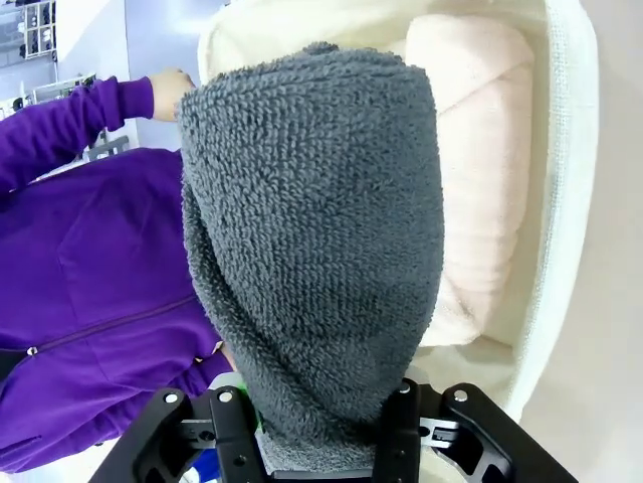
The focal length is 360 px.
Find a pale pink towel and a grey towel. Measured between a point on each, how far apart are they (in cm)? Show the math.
Pale pink towel: at (476, 59), depth ≈ 16.3 cm
Grey towel: at (313, 221), depth ≈ 7.6 cm
Offset in the image plane ≈ 12.5 cm
Depth offset = 16.3 - 7.6 = 8.7 cm
Total distance = sqrt(offset in the image plane^2 + depth offset^2) = sqrt(12.5^2 + 8.7^2) = 15.2 cm
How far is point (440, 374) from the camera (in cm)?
27.6
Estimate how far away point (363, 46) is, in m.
0.24
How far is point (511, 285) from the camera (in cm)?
25.5
